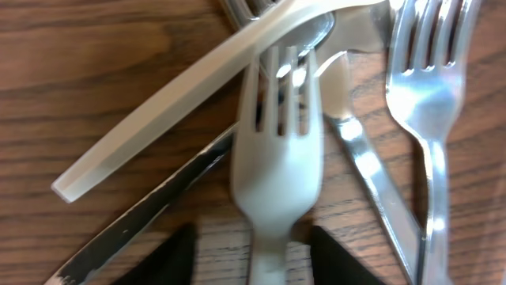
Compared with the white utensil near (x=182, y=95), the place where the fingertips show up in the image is lower.
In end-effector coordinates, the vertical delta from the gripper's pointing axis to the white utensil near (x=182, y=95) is 2.0 inches up.
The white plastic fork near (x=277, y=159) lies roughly 1.3 inches from the fingertips.
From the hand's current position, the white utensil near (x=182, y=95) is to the left.
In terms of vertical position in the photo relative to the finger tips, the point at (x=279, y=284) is further down.
